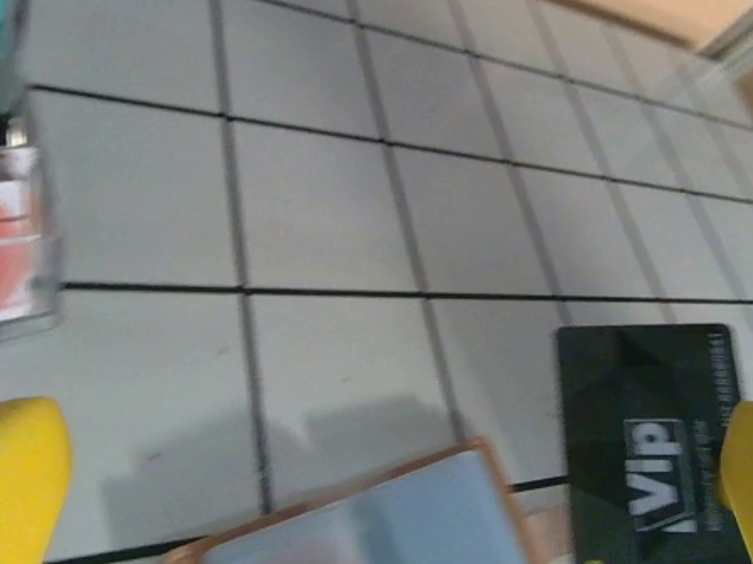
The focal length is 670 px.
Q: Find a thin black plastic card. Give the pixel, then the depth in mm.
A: [644, 449], 192 mm
